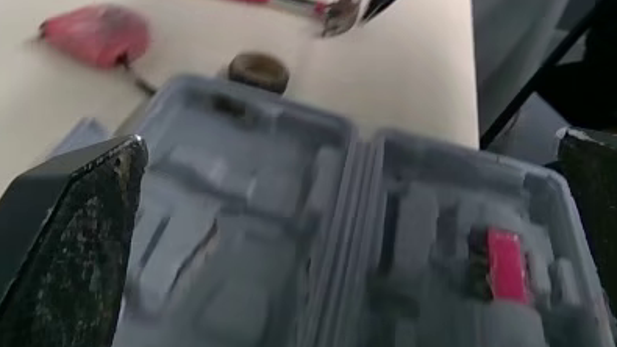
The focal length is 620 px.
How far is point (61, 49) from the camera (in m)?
0.396
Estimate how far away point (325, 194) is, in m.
0.303
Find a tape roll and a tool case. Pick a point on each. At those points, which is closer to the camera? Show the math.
Tape roll: at (255, 69), depth: about 40.5 cm
Tool case: at (400, 279), depth: about 27.2 cm
Compare the depths: 27.2 < 40.5
Closer to the camera: tool case
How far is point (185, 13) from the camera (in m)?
0.467
